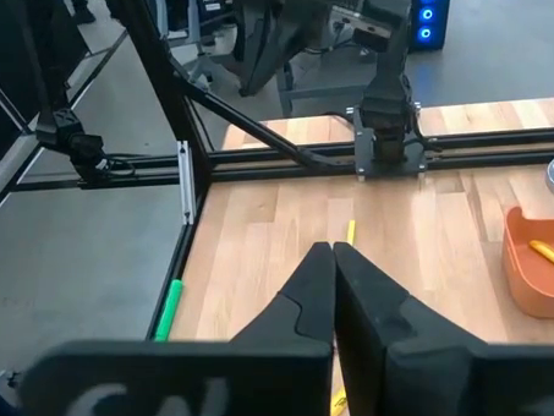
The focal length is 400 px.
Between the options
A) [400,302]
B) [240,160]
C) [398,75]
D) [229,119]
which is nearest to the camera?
[400,302]

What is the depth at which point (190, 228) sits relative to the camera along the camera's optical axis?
71.0 cm

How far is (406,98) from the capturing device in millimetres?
614

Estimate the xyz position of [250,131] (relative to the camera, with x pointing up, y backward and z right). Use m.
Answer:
(0.135, -0.692, -0.047)

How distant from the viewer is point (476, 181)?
0.674 metres

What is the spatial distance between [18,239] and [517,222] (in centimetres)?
219.4

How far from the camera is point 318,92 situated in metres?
2.039

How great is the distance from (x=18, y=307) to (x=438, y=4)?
8.764 feet

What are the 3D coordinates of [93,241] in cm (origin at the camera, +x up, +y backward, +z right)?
(-15.9, -189.8, -87.3)

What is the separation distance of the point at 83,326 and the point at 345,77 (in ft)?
5.572

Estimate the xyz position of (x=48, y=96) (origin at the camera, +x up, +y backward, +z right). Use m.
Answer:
(0.192, -0.676, -0.391)

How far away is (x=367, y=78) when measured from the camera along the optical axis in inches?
79.39

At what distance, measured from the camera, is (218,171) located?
78.5 cm

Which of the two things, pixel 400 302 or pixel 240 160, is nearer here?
pixel 400 302

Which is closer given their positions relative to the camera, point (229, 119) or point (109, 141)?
point (229, 119)

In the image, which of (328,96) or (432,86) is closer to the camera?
(328,96)

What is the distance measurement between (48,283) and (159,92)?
1488 mm

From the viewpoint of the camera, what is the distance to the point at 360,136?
76.0cm

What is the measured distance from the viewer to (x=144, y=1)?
54.0 cm

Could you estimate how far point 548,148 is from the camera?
670 millimetres

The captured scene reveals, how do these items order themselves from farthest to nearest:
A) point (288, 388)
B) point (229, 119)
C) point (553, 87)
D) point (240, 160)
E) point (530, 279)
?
point (553, 87), point (240, 160), point (229, 119), point (530, 279), point (288, 388)

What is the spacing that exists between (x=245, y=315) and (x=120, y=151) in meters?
1.938

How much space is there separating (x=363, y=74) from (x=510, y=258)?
1747mm
